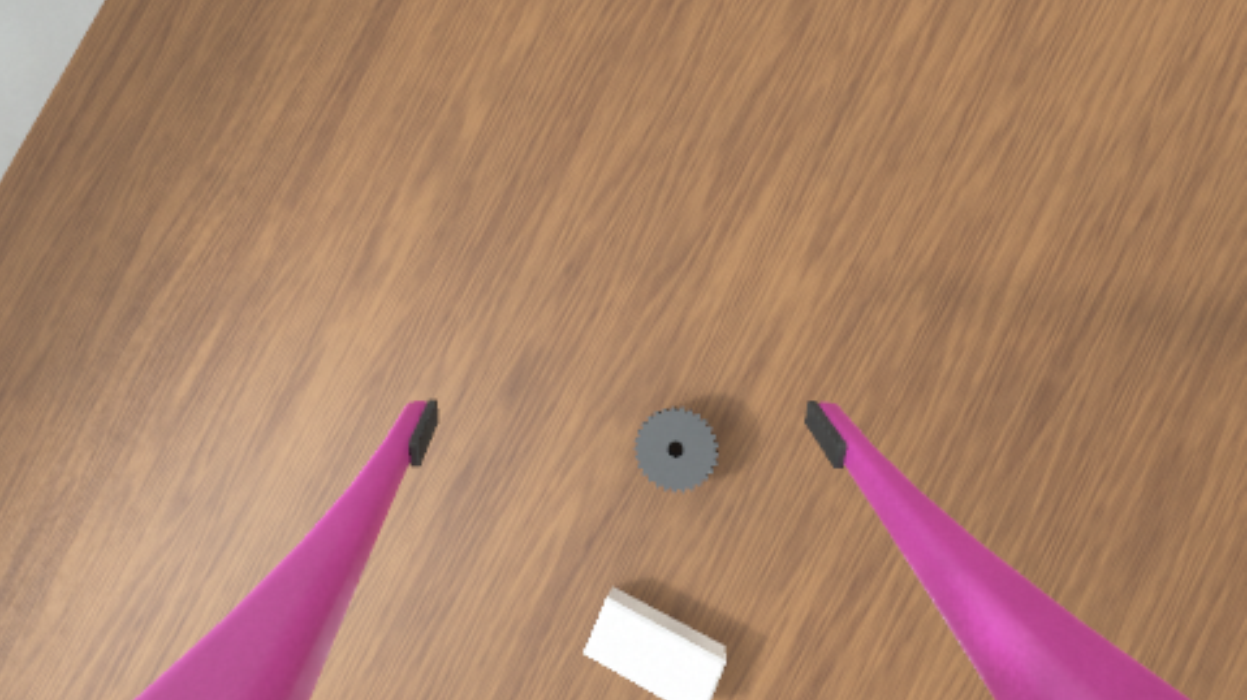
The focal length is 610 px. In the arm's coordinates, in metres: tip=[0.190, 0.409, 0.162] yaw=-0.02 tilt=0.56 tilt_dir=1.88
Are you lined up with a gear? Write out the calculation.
Gear: at (665, 461)
Spot straight below the gripper: (658, 409)
Gap right in the picture: about 0.003 m
Gap up in the picture: about -0.020 m
Picture right, in the arm's axes = (cos(yaw), sin(yaw)) = (cos(-0.02), sin(-0.02)) = (1.000, -0.020)
Picture up, in the arm's axes = (-sin(yaw), cos(yaw)) = (0.020, 1.000)
Move = gap right * picture right + gap up * picture up = 0.003 * (1.000, -0.020) + (-0.020) * (0.020, 1.000) = (0.003, -0.020) m
Target = tip + move = (0.190, 0.409) + (0.003, -0.020) = (0.193, 0.389) m
Length of the move = sqrt(0.003^2 + (-0.020)^2) = 0.02022 m
Lined up (within 0.02 m)? 0.02022 >= 0.02, so no
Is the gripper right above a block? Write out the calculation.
Block: at (657, 651)
Spot straight below the gripper: (658, 409)
Gap right in the picture: about 0.000 m
Gap up in the picture: about -0.089 m
Picture right, in the arm's axes = (cos(yaw), sin(yaw)) = (cos(-0.02), sin(-0.02)) = (1.000, -0.020)
Picture up, in the arm's axes = (-sin(yaw), cos(yaw)) = (0.020, 1.000)
Move = gap right * picture right + gap up * picture up = 0.000 * (1.000, -0.020) + (-0.089) * (0.020, 1.000) = (-0.002, -0.089) m
Target = tip + move = (0.190, 0.409) + (-0.002, -0.089) = (0.188, 0.320) m
Length of the move = sqrt((-0.002)^2 + (-0.089)^2) = 0.089 m
Lined up (within 0.02 m)? 0.089 >= 0.02, so no
